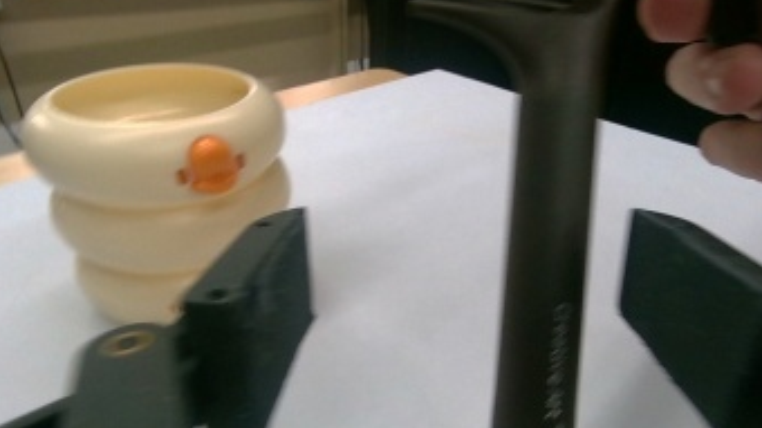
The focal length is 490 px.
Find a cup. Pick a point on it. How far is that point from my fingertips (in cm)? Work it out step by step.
Where the fingertips would meet: pixel (460, 244), depth ≈ 11.2 cm
Cup: pixel (151, 140), depth ≈ 17.6 cm
Ahead = object depth - fingertip depth = 17.6 - 11.2 = 6.4 cm
Right of the fingertips ≈ -10.7 cm
Down from the fingertips ≈ -3.7 cm
Total distance = √(ahead² + right² + down²) = √(6.4² + (-10.7)² + (-3.7)²) = 13.0 cm
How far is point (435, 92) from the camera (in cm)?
53.2
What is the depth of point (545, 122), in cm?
10.6
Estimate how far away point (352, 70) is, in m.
1.871
